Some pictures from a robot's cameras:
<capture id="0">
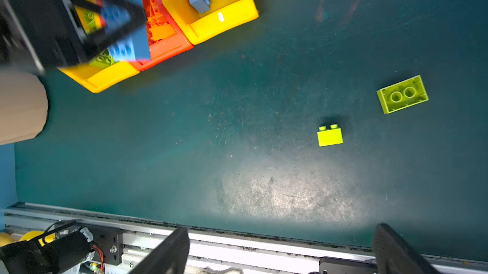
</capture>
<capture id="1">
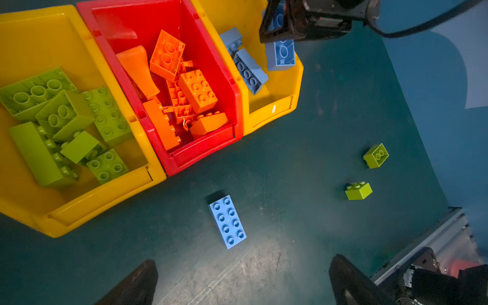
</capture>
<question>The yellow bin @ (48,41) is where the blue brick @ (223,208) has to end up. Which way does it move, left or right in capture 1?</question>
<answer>left</answer>
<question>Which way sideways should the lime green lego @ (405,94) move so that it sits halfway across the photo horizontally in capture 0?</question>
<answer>left</answer>
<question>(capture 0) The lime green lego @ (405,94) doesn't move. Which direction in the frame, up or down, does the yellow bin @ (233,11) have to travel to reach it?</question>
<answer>down</answer>
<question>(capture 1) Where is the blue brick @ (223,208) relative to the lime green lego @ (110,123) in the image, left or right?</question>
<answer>right</answer>
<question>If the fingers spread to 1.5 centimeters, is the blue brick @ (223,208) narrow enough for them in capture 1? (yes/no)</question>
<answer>no</answer>
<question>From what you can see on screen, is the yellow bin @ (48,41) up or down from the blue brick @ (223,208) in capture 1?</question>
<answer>up</answer>
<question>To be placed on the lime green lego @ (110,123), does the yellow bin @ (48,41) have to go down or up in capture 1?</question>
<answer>down</answer>
